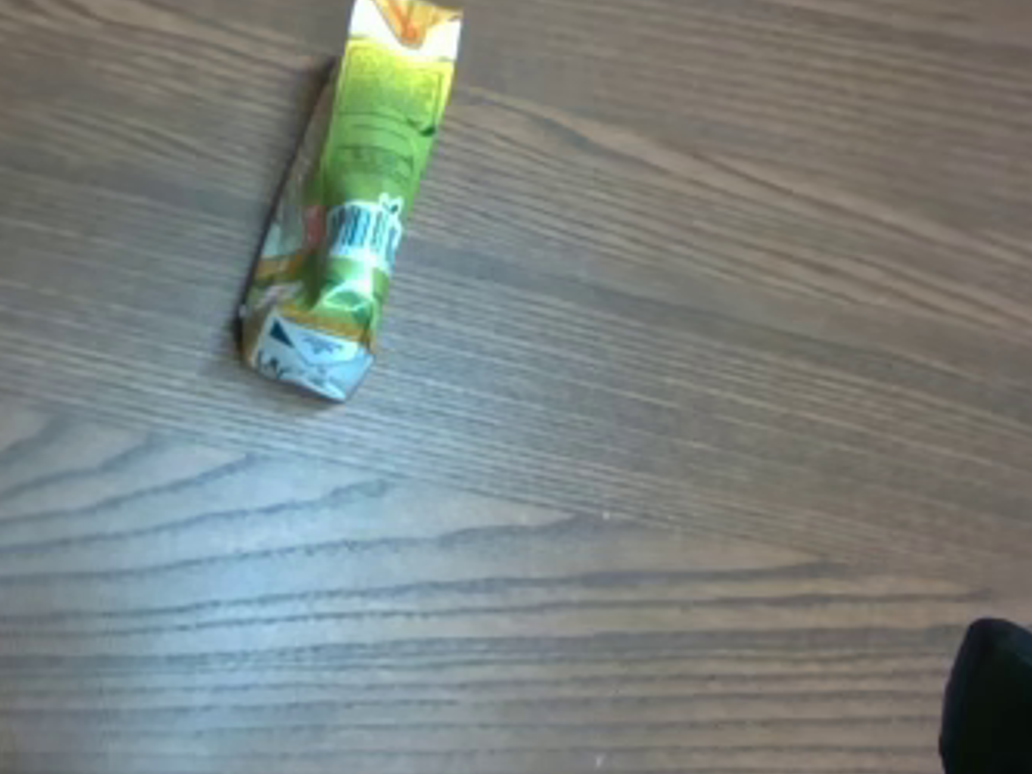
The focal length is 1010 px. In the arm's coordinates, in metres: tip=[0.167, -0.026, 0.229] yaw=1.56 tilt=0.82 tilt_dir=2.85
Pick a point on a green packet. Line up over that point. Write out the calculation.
Green packet: at (315, 299)
Going straight down, the gripper lands at: (169, 657)
Offset right in the picture ≈ 0.032 m
Offset up in the picture ≈ 0.104 m
Picture right, in the arm's axes = (cos(yaw), sin(yaw)) = (cos(1.56), sin(1.56)) = (0.011, 1.000)
Picture up, in the arm's axes = (-sin(yaw), cos(yaw)) = (-1.000, 0.011)
Move = offset right × picture right + offset up × picture up = 0.032 × (0.011, 1.000) + 0.104 × (-1.000, 0.011) = (-0.104, 0.033) m
Goal = tip + move = (0.167, -0.026) + (-0.104, 0.033) = (0.063, 0.007) m
Length of the move = √((-0.104)² + 0.033²) = 0.109 m
Lined up before moving (within 0.02 m)? 0.109 ≥ 0.02, so no
